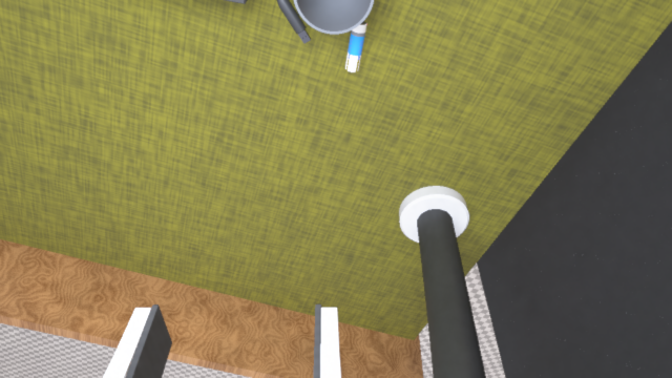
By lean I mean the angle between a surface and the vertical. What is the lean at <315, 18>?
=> 3 deg.
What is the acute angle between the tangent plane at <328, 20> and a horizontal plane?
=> 85 deg.
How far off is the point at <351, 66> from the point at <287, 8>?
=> 85 mm.
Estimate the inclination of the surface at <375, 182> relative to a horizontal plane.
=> 0 deg.
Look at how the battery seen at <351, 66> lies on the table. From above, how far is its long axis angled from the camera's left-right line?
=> 82 deg.
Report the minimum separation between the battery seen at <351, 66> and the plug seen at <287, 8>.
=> 39 mm.
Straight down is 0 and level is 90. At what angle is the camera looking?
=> 39 deg.
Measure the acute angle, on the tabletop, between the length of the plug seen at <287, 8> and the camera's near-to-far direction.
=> 35 deg.
